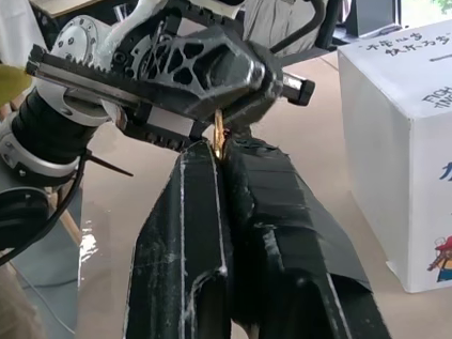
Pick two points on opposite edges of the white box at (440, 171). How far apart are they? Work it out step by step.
Physical size ~ 20.6 cm
Endpoints: (429, 25), (449, 284)
Size in pixels = sqrt((449 - 429)**2 + (284 - 25)**2) = 260 px
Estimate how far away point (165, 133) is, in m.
0.19
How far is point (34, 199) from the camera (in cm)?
33.5
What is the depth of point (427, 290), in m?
0.31
